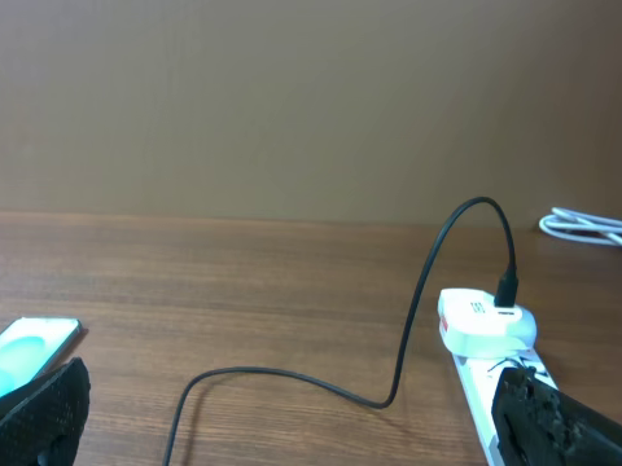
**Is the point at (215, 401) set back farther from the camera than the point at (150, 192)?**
no

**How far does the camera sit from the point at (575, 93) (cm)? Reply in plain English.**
56.3 centimetres.

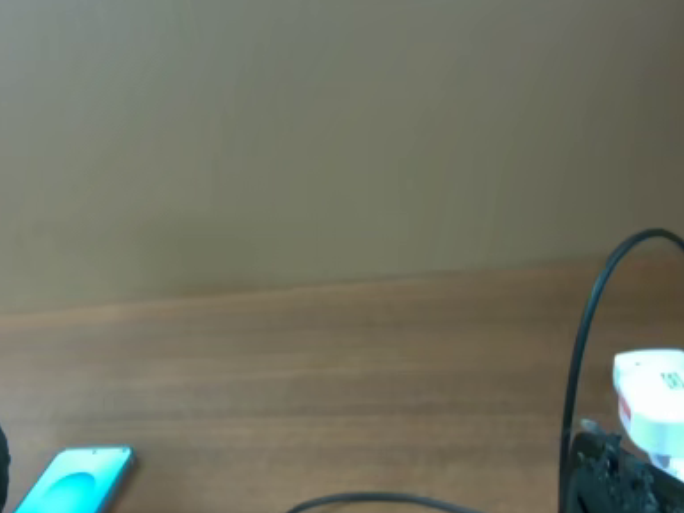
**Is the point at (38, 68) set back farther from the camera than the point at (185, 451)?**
yes

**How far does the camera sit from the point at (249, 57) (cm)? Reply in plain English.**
58.0 centimetres.

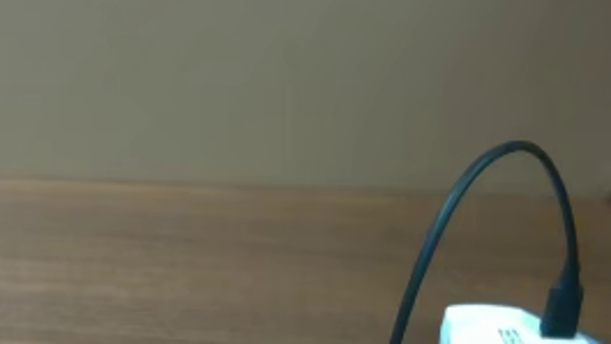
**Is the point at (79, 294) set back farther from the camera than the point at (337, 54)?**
no

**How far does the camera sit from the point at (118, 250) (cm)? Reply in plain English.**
52.6 centimetres.

